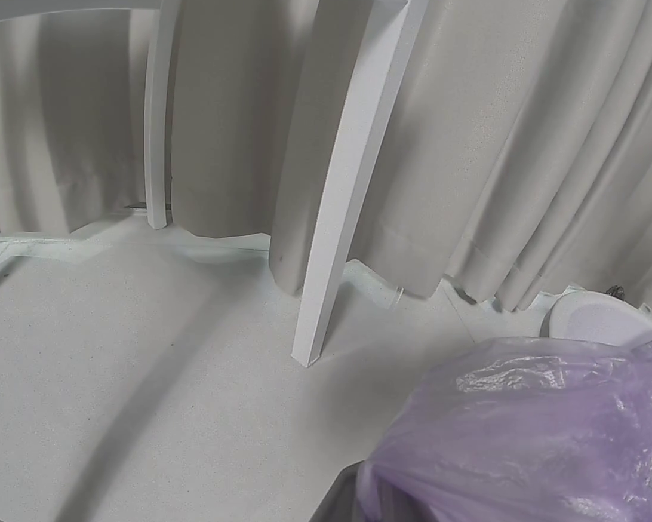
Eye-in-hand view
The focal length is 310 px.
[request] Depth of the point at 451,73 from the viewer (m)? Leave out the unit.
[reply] 0.344
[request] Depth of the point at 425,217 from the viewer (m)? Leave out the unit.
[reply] 0.429
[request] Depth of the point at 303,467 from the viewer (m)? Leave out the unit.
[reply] 0.257
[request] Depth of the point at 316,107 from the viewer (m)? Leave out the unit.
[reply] 0.303
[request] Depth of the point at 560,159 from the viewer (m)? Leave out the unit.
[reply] 0.360
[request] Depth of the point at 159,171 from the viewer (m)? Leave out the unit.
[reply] 0.467
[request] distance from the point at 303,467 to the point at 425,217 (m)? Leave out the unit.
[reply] 0.354
